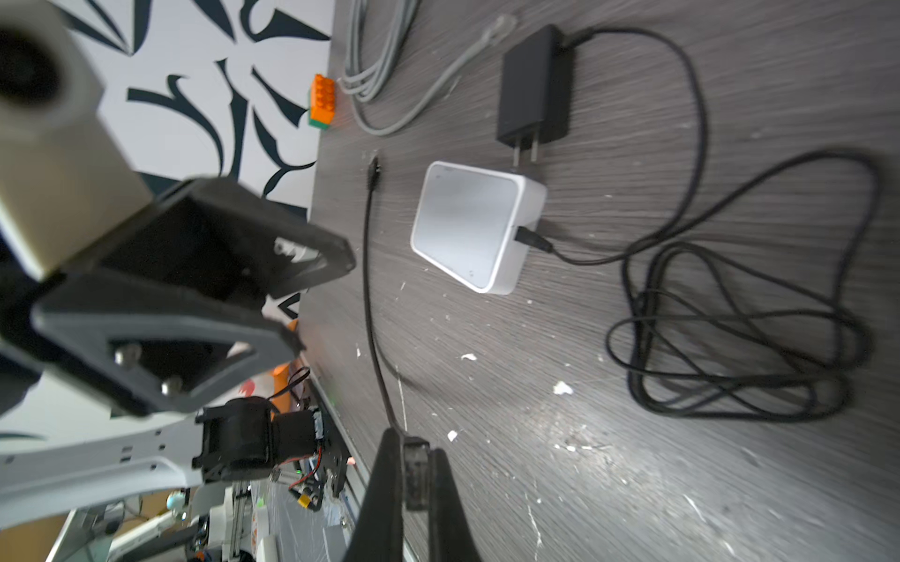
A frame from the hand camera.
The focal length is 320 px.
Is the plug at (539, 63) narrow enough to fit between gripper fingers opened all the way to 8 centimeters? Yes or no? yes
camera frame: the location of the small white box at (476, 203) relative to the plug at (539, 63), as left/right, up/down, forward/back distances? left by 2.9 centimeters, down by 6.2 centimeters, forward by 3.7 centimeters
